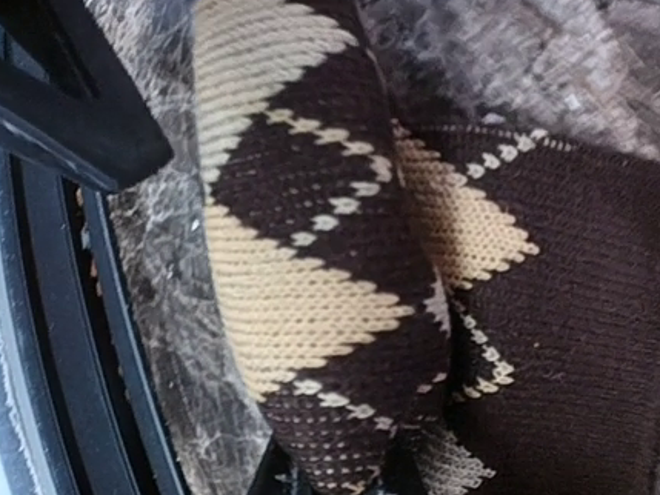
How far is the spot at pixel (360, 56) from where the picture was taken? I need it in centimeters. Roughly 6.9 cm from the viewpoint.
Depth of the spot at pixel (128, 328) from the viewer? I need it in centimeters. I'd estimate 13.1 cm.
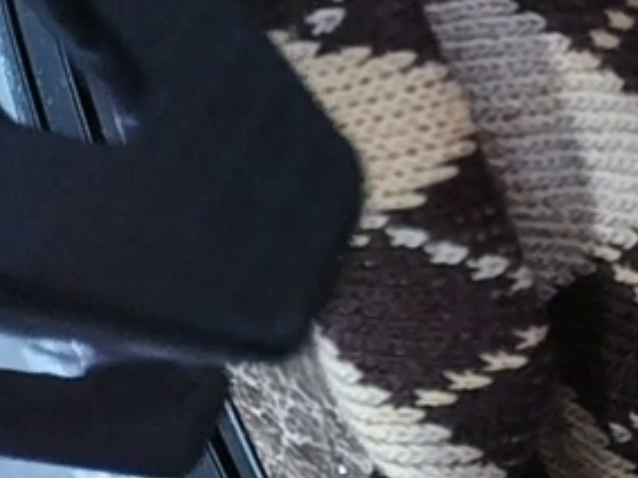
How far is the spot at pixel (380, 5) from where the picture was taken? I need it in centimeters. Roughly 6.2 cm from the viewpoint.
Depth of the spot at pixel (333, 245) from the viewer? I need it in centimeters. I'd estimate 5.0 cm.
